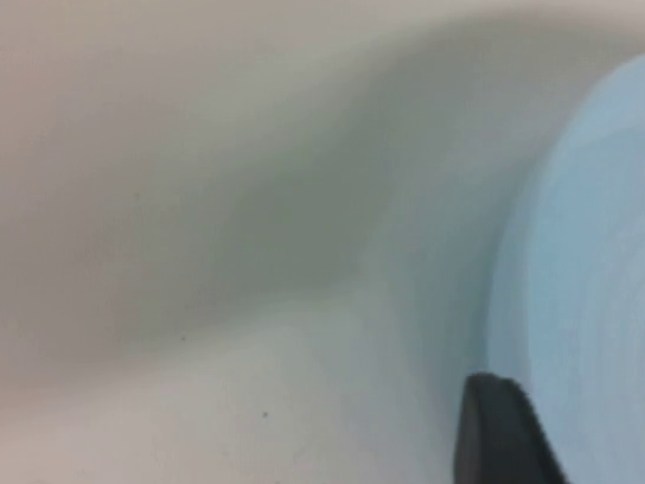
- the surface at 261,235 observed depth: 8 inches
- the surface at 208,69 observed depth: 9 inches
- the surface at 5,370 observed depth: 7 inches
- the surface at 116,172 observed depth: 8 inches
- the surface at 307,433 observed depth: 8 inches
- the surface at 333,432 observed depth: 8 inches
